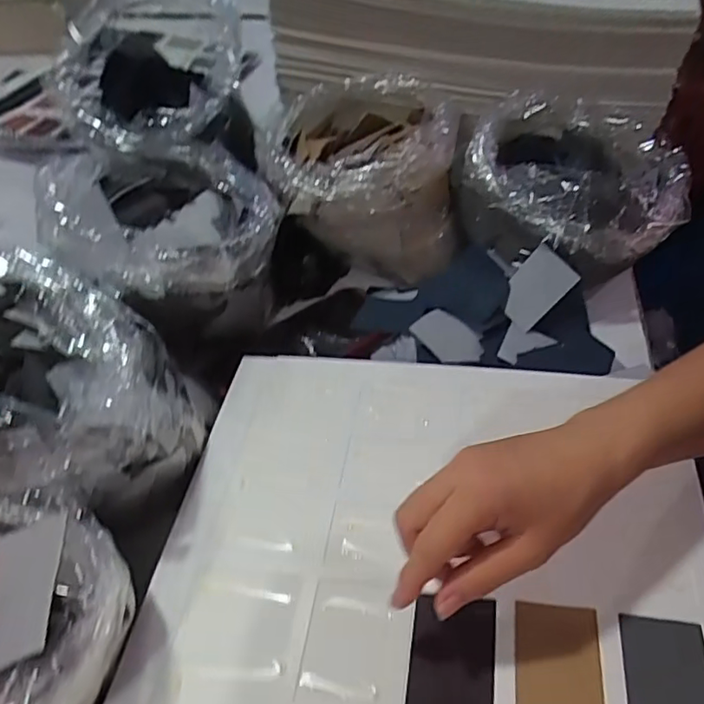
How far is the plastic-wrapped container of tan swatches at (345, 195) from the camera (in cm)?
62.7
